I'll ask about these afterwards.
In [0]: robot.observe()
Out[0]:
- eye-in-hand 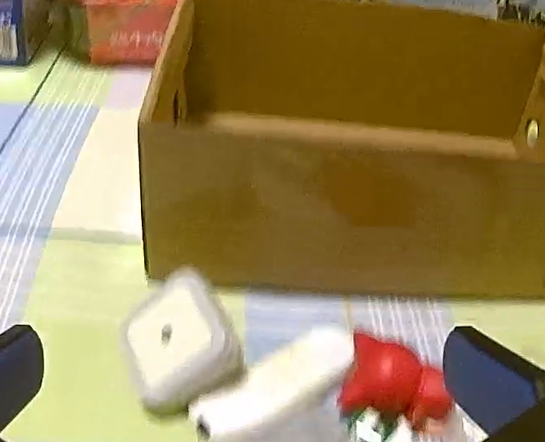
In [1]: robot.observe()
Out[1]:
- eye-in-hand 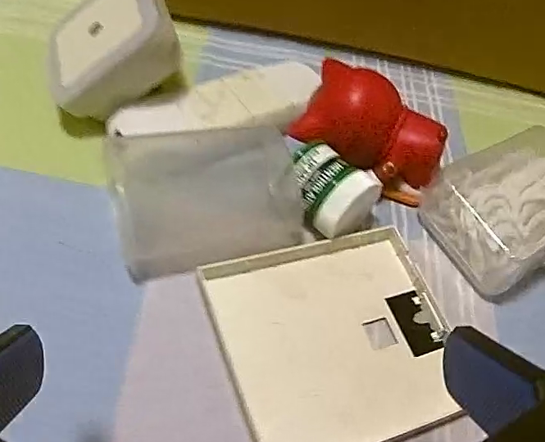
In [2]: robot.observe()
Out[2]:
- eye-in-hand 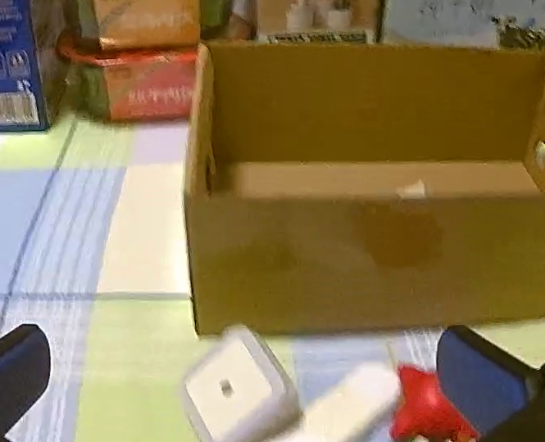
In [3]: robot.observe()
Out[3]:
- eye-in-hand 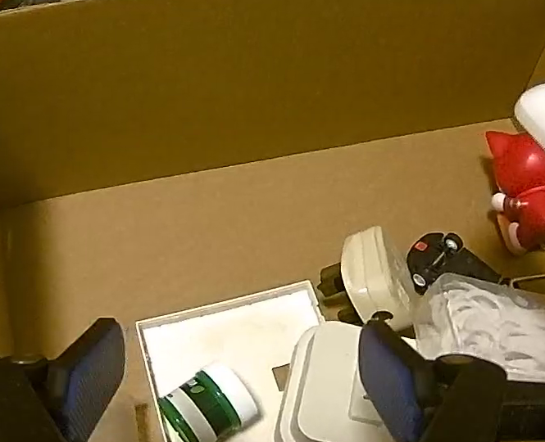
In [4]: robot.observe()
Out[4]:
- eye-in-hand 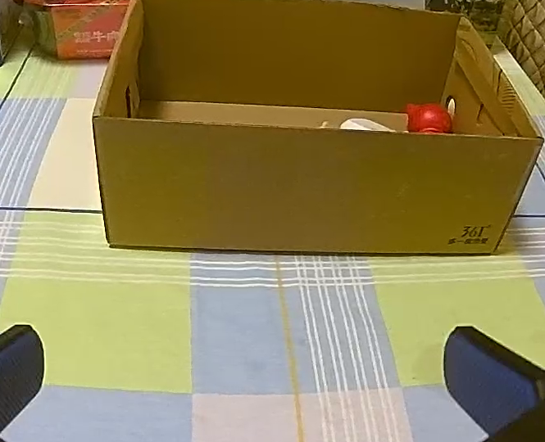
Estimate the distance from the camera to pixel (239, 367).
41.6 centimetres
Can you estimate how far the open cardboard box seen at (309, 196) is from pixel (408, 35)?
24.1 centimetres
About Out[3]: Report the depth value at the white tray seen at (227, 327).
29.0 centimetres
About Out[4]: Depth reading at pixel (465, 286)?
48.9 centimetres
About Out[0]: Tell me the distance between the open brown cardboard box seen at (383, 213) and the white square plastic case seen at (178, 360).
14.6 centimetres
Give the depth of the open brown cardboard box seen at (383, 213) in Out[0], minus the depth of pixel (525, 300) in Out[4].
-12.2 centimetres
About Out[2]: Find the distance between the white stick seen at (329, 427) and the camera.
35.7 centimetres
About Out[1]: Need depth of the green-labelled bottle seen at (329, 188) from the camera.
24.2 centimetres
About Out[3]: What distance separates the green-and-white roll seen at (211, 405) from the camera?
24.2 centimetres
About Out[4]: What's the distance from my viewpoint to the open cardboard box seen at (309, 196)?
45.1 centimetres
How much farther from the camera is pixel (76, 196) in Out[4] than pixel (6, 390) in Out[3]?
43.1 centimetres
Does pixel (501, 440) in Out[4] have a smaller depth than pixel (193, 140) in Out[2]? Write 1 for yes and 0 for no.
1
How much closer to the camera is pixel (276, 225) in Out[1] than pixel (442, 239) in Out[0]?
12.1 centimetres
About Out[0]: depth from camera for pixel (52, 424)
31.7 centimetres
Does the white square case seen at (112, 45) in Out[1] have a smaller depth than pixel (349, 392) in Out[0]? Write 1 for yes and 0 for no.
1
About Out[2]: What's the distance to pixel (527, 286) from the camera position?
41.4 centimetres
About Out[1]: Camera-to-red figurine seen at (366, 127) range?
26.2 centimetres
